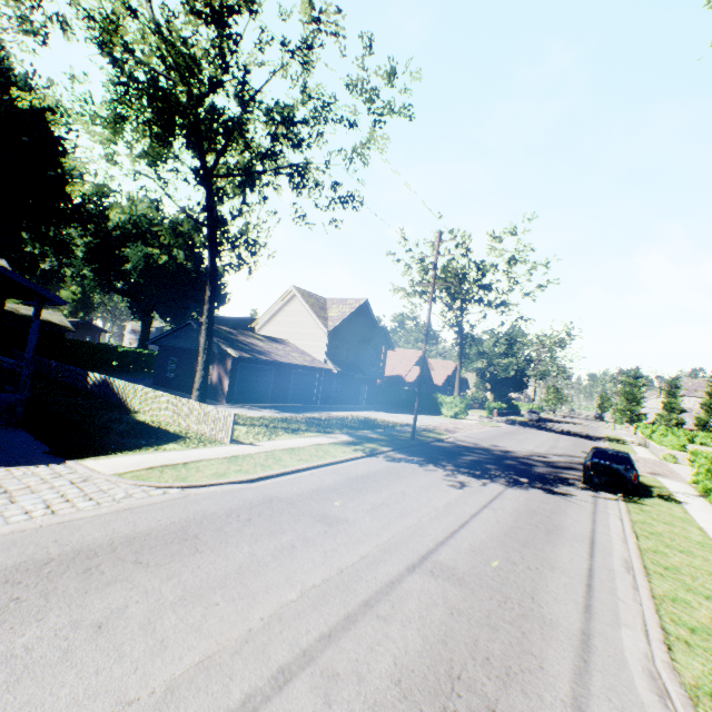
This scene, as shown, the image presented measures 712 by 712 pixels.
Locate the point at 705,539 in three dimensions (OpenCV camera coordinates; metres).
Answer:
(10.10, 5.28, 10.27)

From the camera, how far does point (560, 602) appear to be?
619 centimetres

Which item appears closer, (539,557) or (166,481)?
(539,557)

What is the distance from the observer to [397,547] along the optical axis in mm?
7316

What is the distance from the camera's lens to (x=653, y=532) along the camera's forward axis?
1022 centimetres

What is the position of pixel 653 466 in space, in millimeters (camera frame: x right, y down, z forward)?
(19566, 7278, 23406)

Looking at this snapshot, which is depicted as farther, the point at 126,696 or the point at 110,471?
the point at 110,471

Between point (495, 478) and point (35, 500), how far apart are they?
14.2m

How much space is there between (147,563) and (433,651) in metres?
4.44

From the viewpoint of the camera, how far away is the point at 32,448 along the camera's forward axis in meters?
10.2

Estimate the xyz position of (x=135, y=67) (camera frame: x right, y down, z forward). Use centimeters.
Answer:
(-808, -1057, 1303)

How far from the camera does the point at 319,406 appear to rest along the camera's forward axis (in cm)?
3170

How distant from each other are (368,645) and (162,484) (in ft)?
21.0

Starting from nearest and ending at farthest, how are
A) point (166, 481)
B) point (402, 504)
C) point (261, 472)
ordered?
1. point (166, 481)
2. point (402, 504)
3. point (261, 472)

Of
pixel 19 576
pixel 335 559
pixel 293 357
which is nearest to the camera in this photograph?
pixel 19 576

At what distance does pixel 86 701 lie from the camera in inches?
133

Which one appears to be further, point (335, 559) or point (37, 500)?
point (37, 500)

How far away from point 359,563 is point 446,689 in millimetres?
2624

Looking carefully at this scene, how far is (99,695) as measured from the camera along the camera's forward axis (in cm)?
345

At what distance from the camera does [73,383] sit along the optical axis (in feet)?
74.2

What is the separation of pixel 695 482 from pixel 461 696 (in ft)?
68.6

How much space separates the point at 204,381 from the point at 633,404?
80209mm

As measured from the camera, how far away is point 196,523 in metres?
7.13
